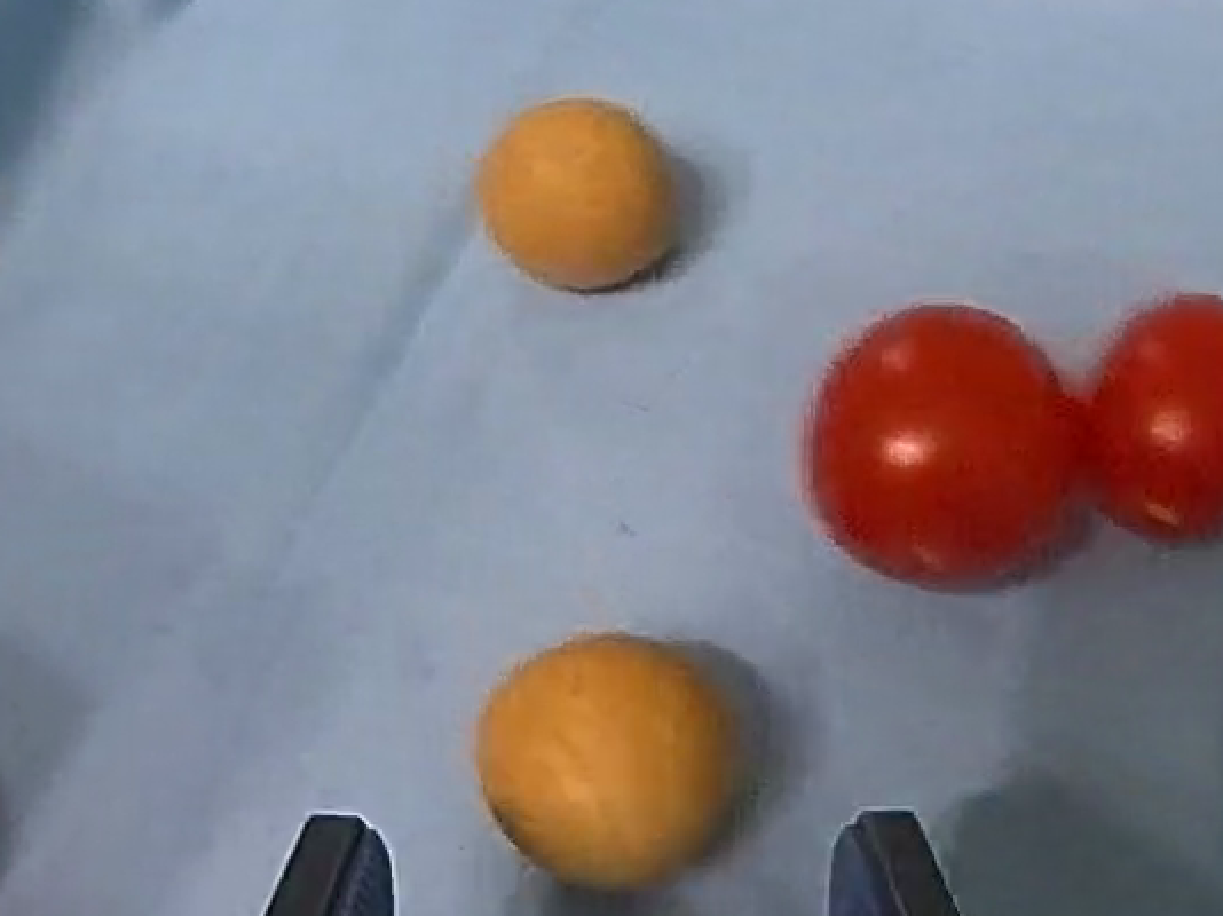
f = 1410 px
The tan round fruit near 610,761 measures 25 mm across.
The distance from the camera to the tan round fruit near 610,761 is 135 mm.
